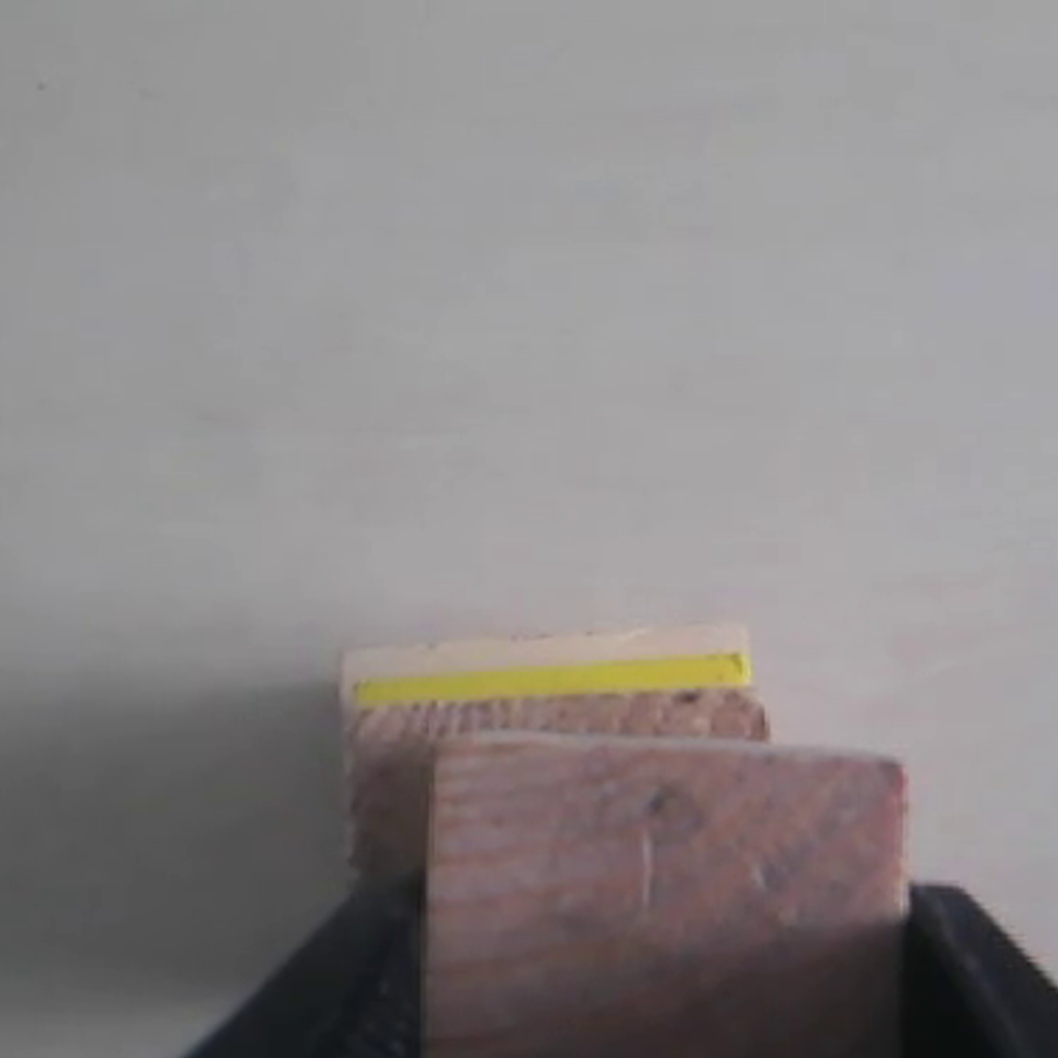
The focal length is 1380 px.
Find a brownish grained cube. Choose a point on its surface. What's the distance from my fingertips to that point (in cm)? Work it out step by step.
Where the fingertips would meet: at (680, 984), depth ~ 12.0 cm
Brownish grained cube: at (670, 915), depth ~ 10.8 cm
Forward = object depth - fingertip depth = 10.8 - 12.0 = -1.2 cm
Right of the fingertips ~ -0.1 cm
Down from the fingertips ~ -0.8 cm
Straight-line distance = sqrt(forward**2 + right**2 + down**2) = sqrt((-1.2)**2 + (-0.1)**2 + (-0.8)**2) = 1.4 cm
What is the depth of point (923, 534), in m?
0.350
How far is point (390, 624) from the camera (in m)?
0.341
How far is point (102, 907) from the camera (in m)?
0.331
